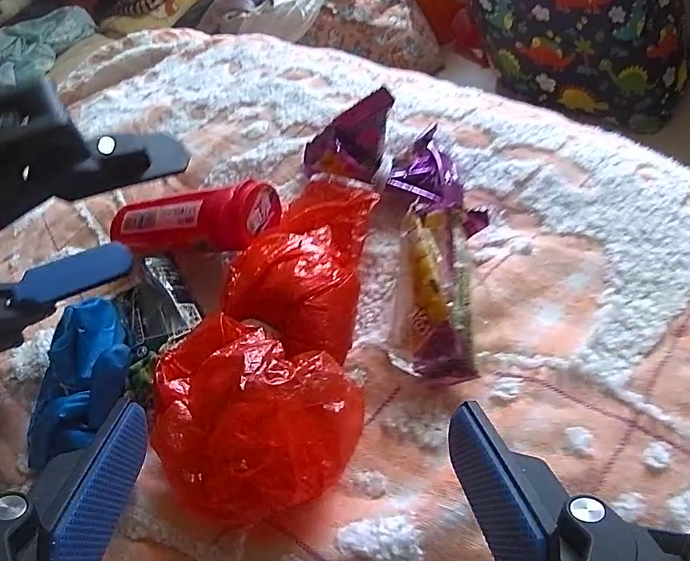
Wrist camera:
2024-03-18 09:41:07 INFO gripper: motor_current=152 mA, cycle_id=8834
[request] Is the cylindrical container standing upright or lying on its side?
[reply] Lying on its side
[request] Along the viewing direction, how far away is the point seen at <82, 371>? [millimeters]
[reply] 161 mm
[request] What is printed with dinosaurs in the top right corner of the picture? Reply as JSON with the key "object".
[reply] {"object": "dark fabric item, possibly a bag"}
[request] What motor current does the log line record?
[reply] The log line records a motor current of 152 mA.
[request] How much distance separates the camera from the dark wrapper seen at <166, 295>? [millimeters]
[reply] 193 mm
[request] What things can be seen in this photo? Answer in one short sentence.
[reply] There are crumpled red plastic bags, a red cylinder, purple and clear wrappers, a black wrapper, a crumpled blue item, a patterned fabric item and gripper parts on or around a peach and white textured cloth.
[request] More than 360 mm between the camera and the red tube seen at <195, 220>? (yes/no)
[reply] No
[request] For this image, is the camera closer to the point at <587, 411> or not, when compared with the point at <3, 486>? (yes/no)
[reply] Yes
